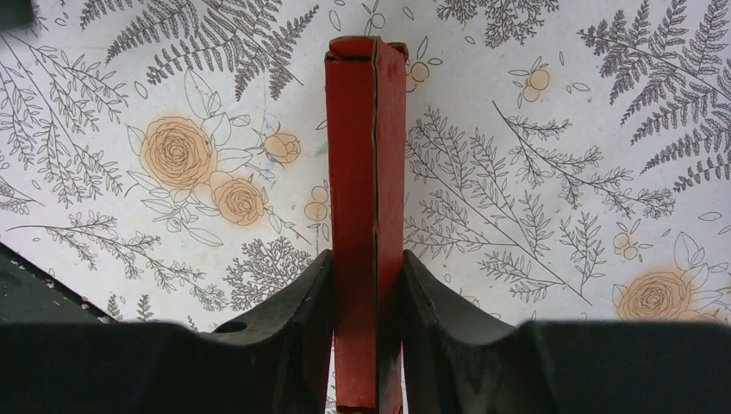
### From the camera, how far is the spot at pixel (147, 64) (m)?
0.187 m

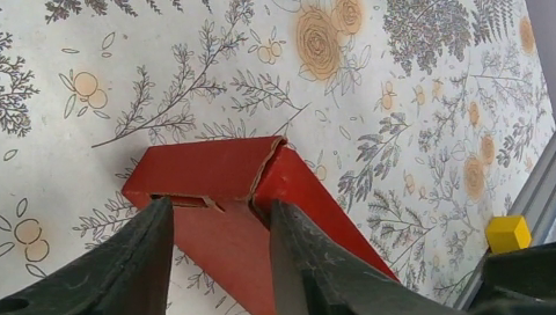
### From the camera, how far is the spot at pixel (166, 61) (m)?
0.221 m

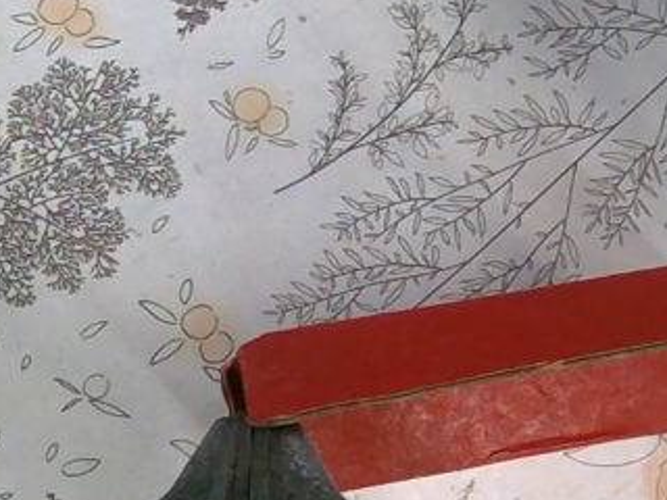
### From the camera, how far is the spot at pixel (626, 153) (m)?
0.254 m

